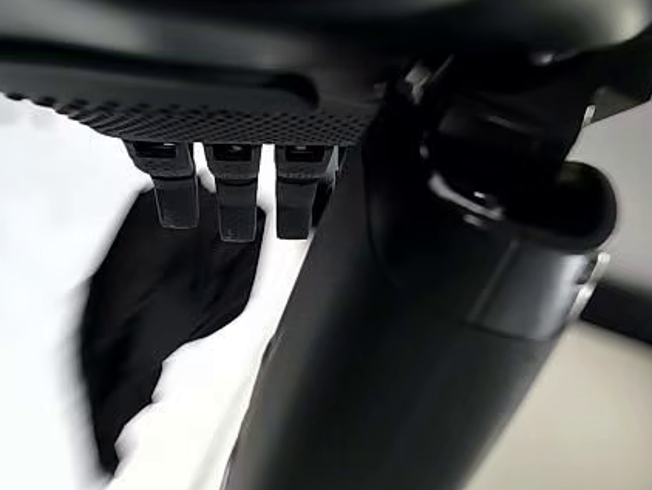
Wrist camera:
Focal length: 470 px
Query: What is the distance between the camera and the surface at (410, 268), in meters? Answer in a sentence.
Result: The surface at (410, 268) lies at roughly 0.063 meters from the camera.
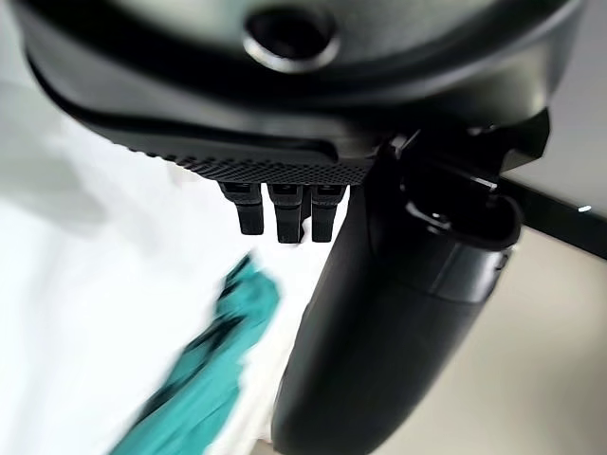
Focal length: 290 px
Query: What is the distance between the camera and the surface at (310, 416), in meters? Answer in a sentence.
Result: The surface at (310, 416) lies at roughly 0.089 meters from the camera.
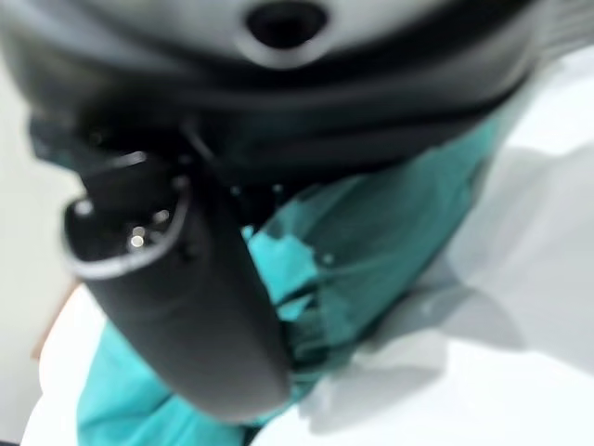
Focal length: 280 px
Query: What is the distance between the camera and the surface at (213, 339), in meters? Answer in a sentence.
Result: The surface at (213, 339) lies at roughly 0.092 meters from the camera.
